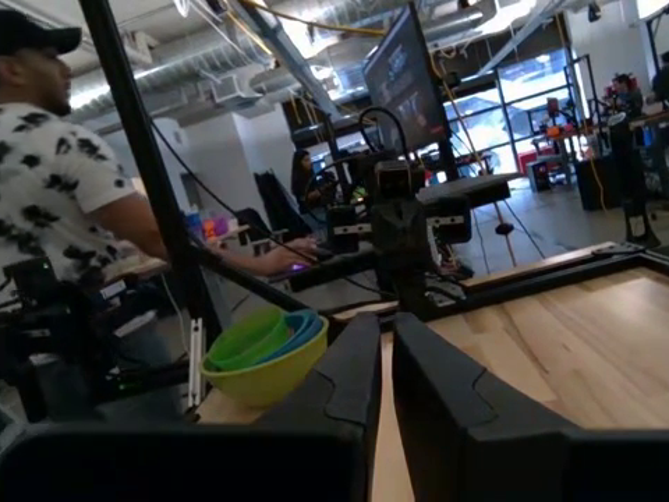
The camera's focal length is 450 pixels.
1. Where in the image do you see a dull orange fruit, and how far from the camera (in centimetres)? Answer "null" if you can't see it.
null
